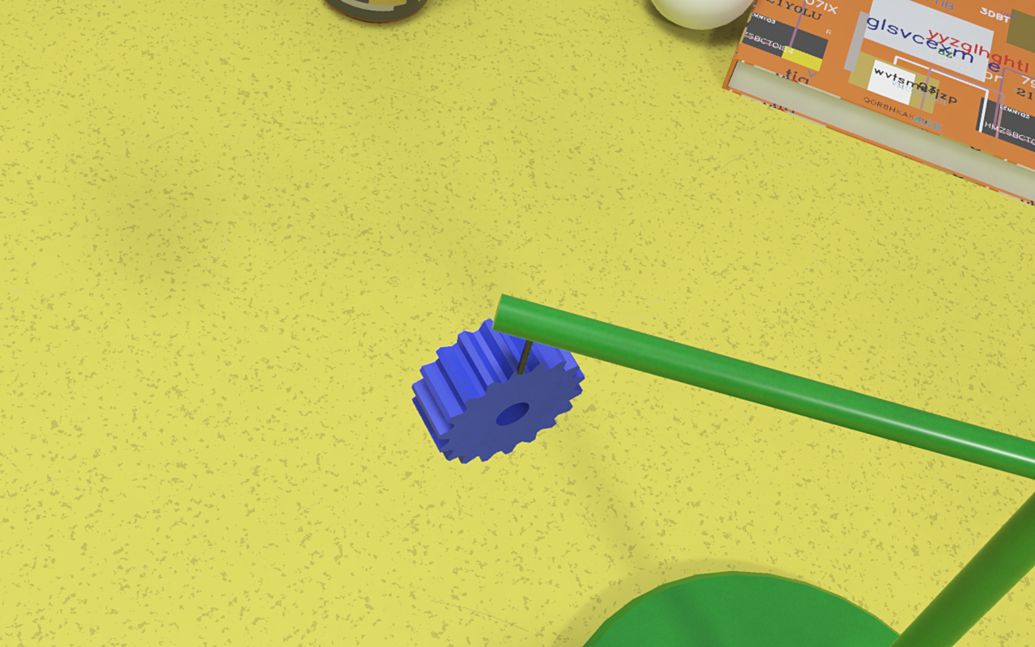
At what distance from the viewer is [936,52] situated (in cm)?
65.9

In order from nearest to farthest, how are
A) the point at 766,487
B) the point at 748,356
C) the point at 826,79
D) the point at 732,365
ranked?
the point at 732,365
the point at 766,487
the point at 748,356
the point at 826,79

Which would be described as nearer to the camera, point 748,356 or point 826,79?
point 748,356

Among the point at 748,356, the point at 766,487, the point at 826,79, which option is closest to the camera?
the point at 766,487

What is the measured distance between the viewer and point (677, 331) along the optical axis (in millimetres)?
547

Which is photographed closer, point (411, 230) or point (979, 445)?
point (979, 445)

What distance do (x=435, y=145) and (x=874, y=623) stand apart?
266mm

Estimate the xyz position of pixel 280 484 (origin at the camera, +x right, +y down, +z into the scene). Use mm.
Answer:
(-82, 56, 472)

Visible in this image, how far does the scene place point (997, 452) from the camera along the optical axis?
0.901 ft

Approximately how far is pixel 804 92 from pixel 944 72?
74 mm

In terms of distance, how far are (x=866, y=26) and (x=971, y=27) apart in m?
0.058

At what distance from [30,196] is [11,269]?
0.120ft

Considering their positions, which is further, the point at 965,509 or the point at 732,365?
the point at 965,509

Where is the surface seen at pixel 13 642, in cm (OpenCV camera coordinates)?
(-15.6, 9.8, 42.2)

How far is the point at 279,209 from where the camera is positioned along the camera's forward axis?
54.8 cm

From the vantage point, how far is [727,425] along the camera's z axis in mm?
523

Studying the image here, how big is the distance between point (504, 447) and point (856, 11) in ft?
1.421

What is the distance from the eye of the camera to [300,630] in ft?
1.448

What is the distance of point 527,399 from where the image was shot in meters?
0.297

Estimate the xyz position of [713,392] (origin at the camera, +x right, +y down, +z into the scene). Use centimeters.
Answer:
(7.6, 2.7, 53.2)

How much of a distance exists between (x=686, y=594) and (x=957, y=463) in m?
0.141

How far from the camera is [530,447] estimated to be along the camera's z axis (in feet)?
1.642

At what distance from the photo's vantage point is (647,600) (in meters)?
0.455
